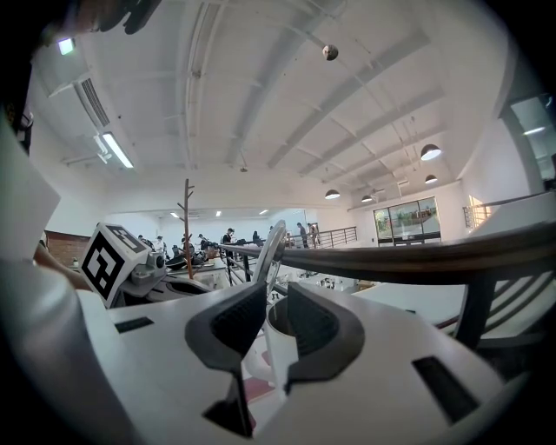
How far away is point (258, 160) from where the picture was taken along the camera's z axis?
428.4 centimetres

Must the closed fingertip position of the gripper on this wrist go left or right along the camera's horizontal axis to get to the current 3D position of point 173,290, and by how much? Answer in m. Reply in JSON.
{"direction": "left", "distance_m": 0.129}

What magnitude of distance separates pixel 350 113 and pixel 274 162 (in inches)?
110.91

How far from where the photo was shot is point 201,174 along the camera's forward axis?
3701mm

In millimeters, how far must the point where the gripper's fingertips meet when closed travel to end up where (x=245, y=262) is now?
1233

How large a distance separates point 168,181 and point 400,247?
4.915m

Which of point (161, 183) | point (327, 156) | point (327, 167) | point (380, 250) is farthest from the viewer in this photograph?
point (327, 167)

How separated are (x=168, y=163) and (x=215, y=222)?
3.185 meters

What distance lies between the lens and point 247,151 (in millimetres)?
3725

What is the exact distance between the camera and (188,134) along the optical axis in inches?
84.32

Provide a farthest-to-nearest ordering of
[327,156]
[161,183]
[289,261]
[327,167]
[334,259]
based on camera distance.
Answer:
[327,167]
[327,156]
[161,183]
[289,261]
[334,259]

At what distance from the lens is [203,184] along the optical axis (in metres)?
3.736

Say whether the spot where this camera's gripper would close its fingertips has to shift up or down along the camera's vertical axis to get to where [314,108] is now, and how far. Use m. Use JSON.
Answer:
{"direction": "up", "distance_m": 2.583}

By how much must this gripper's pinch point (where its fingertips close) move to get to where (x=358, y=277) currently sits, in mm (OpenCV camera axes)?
(218, 101, 196)

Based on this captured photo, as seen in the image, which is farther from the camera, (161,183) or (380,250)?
(161,183)

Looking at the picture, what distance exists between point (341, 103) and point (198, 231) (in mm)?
6813

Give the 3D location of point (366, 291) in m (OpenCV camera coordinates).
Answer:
(1.279, 1.053, 1.583)

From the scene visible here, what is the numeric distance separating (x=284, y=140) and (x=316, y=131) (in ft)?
3.133

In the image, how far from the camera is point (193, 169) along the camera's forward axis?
11.739 ft

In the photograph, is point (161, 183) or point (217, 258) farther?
point (161, 183)

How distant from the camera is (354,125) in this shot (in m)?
2.869

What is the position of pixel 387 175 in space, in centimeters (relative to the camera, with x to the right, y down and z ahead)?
(491.4, -204.3, 482.5)

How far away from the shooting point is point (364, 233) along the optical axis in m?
5.441

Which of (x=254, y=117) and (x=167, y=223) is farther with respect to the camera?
(x=167, y=223)

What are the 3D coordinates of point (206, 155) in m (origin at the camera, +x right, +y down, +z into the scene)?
(-2.137, -1.907, 3.350)

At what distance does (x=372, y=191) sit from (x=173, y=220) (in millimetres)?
9250

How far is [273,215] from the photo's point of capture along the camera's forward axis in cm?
554.2
